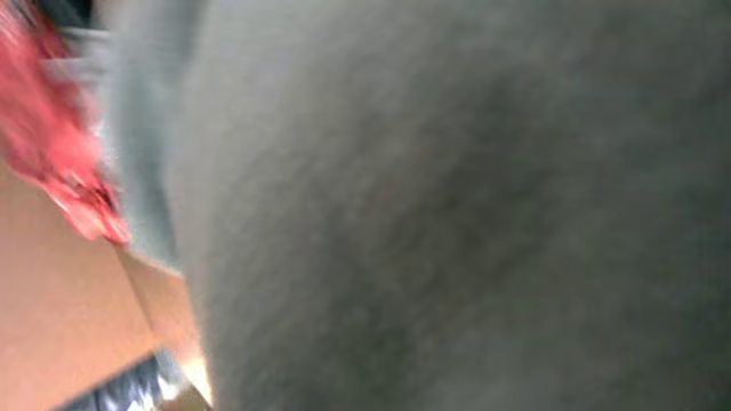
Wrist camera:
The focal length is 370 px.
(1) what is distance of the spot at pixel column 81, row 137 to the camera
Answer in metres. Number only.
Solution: 0.350
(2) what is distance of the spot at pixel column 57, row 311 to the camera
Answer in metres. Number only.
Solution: 0.688
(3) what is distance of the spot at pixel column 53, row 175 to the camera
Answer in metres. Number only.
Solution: 0.376
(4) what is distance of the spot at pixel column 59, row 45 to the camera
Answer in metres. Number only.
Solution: 0.332
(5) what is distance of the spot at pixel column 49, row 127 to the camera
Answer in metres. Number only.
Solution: 0.346
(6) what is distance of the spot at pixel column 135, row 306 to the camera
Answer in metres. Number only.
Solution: 0.777
